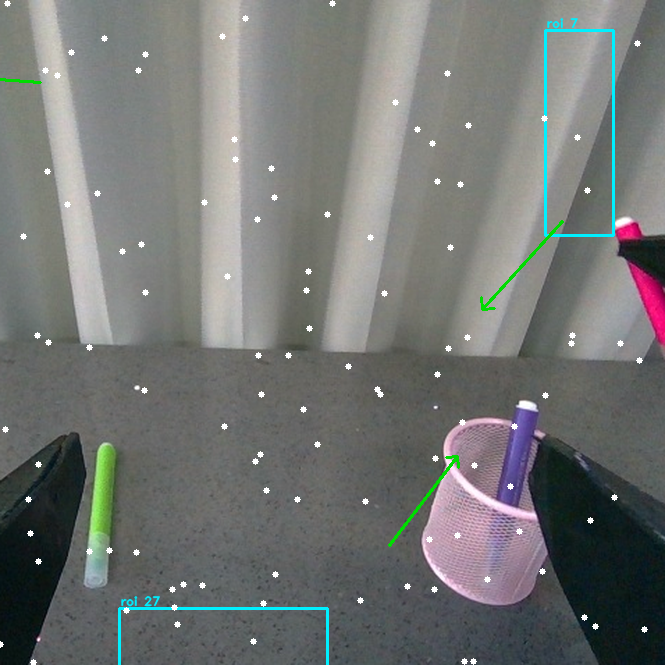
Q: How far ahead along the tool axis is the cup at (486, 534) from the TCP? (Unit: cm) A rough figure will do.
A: 17 cm
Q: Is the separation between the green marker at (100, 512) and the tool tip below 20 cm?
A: no
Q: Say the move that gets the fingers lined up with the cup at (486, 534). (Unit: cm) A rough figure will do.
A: right 14 cm; down 21 cm
